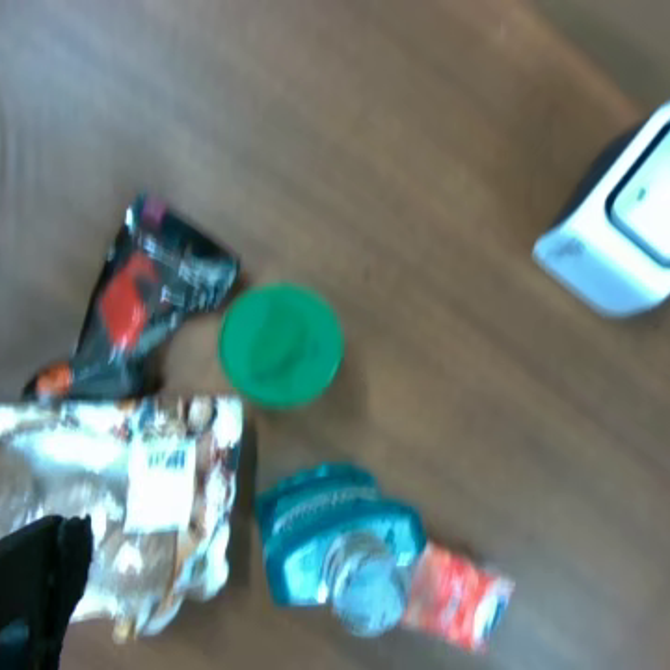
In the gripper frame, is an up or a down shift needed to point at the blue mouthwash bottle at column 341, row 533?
It's down in the gripper's frame.
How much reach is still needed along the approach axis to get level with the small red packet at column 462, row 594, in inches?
8.1 in ahead.
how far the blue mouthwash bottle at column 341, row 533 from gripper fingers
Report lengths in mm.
Around 181 mm, I'd say.
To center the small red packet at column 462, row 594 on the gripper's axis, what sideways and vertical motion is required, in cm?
You'd move 5.2 cm to the right and 24.9 cm down.
